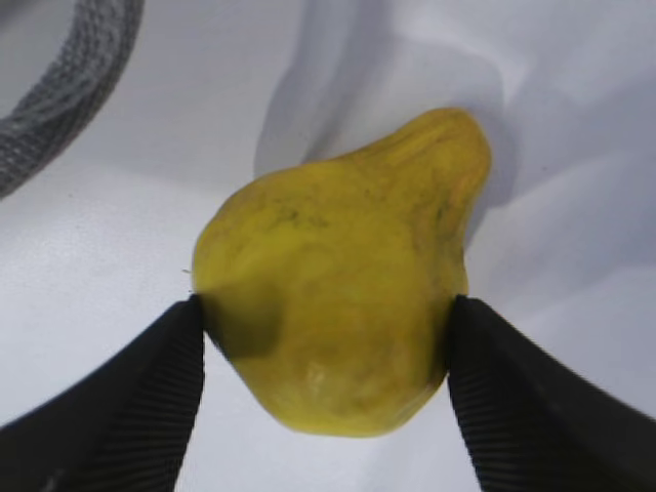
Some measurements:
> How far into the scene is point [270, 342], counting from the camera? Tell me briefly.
The camera sees point [270, 342] at a depth of 4.4 in.
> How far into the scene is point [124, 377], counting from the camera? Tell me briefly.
The camera sees point [124, 377] at a depth of 3.3 in.
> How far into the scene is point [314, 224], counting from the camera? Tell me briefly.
The camera sees point [314, 224] at a depth of 4.5 in.
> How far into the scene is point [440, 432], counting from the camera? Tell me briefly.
The camera sees point [440, 432] at a depth of 7.2 in.
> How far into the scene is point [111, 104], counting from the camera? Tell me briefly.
The camera sees point [111, 104] at a depth of 7.0 in.
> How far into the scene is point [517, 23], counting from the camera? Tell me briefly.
The camera sees point [517, 23] at a depth of 5.5 in.
